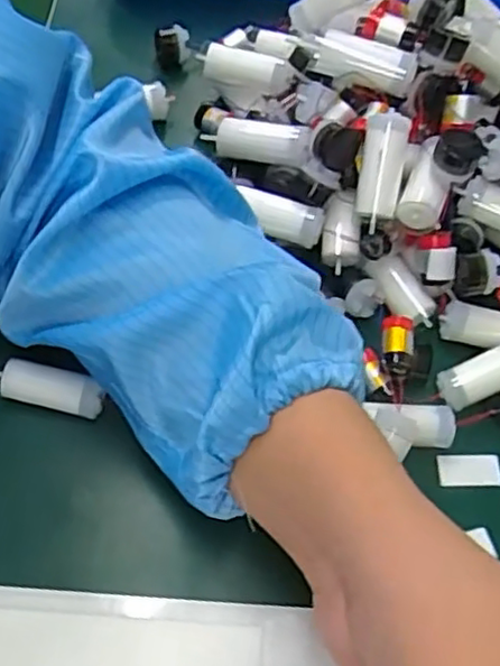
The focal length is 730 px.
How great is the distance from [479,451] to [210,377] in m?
0.164

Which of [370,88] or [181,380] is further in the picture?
[370,88]

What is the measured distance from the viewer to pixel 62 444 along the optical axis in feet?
1.131

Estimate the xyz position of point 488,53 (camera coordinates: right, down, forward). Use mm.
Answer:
(118, -139, 388)

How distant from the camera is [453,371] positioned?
1.216 ft

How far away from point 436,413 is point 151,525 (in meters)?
0.148

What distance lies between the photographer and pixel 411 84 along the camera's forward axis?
0.383 metres

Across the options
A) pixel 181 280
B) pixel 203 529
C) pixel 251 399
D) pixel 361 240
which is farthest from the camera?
pixel 361 240

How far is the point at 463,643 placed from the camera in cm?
20.7

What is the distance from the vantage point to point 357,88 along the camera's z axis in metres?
0.388

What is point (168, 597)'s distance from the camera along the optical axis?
12.52 inches

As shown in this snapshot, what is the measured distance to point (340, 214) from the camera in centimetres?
38.0

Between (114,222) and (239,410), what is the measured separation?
0.099 m

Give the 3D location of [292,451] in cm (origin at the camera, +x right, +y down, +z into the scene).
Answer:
(1.5, 4.3, 25.7)

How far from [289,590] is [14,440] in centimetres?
15.0

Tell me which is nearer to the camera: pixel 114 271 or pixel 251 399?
pixel 251 399

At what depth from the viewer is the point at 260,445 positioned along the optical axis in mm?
264

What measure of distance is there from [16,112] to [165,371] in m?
0.112

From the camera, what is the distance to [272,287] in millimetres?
262

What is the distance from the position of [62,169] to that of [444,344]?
213mm

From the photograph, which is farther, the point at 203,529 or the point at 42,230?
the point at 203,529

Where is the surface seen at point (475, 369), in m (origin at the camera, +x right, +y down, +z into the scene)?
(0.110, 0.019, 0.365)

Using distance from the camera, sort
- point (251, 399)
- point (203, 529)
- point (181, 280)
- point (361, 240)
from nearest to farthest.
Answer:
1. point (251, 399)
2. point (181, 280)
3. point (203, 529)
4. point (361, 240)
